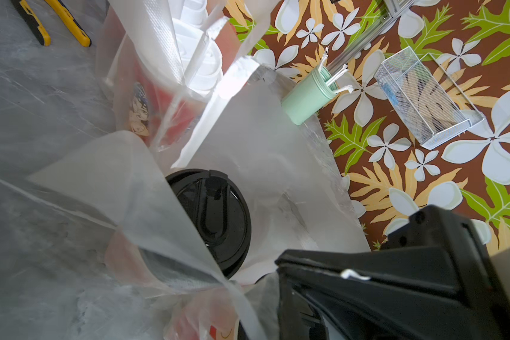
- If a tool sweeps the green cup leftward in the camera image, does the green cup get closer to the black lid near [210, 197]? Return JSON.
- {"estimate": "yes"}
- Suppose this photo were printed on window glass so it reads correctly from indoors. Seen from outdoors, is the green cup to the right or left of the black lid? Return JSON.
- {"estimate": "left"}
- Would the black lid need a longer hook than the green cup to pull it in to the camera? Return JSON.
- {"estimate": "no"}
